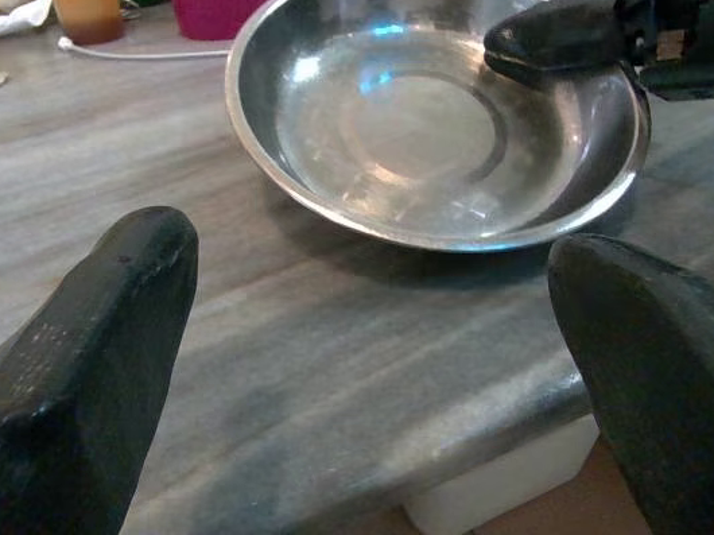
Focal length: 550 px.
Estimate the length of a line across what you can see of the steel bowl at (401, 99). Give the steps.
Actual span ≈ 15.2 cm
Opposite edges: (226, 70), (646, 140)
Apparent span = √((646 - 226)² + (140 - 70)²) = 426 px
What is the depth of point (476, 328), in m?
0.162
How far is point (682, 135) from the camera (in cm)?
25.6
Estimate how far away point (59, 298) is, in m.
0.067
